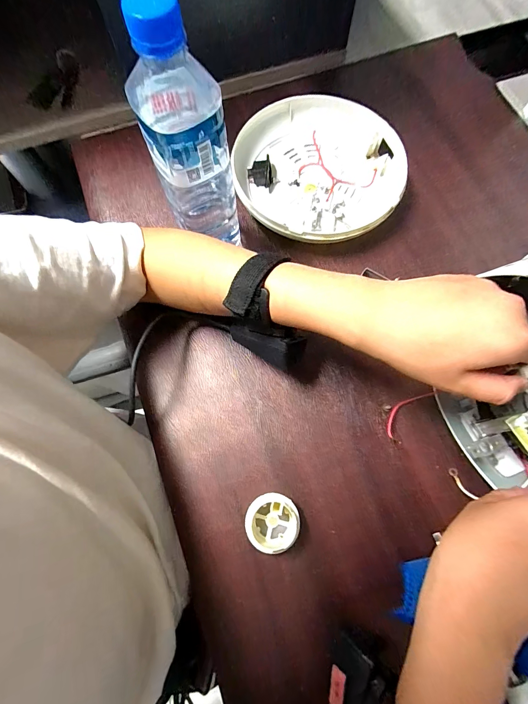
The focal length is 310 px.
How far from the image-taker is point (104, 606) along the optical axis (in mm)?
215

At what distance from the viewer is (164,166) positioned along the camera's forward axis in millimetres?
251

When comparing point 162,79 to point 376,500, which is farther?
point 376,500

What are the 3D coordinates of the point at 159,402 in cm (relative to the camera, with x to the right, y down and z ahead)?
(-11.1, 5.3, 33.3)

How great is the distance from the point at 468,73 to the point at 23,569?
2.414ft

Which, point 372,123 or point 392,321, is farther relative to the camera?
point 372,123

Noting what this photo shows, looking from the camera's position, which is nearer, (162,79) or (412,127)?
(162,79)

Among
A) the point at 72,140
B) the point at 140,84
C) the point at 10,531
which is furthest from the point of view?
the point at 72,140

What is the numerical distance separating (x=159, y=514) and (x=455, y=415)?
308 millimetres

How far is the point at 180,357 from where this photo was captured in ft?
1.130

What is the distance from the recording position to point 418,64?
467mm

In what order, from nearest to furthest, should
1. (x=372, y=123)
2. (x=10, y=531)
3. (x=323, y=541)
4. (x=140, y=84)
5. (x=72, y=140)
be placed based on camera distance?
(x=10, y=531) → (x=140, y=84) → (x=323, y=541) → (x=372, y=123) → (x=72, y=140)

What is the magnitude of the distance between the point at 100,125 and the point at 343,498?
1.821ft

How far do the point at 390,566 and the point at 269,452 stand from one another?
0.145m

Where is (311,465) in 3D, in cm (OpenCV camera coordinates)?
(4.7, 11.3, 31.2)

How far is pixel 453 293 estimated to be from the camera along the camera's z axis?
20.0 cm

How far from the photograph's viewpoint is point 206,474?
1.016 ft

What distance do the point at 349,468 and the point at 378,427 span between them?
0.051 metres

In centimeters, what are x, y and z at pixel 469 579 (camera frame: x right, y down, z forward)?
(12.9, 14.3, 19.8)

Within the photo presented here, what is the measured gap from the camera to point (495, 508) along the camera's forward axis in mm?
223

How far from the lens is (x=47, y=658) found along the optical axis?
16.3cm

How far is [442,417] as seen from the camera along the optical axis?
0.325 metres

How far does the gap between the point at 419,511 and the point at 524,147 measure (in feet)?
1.667
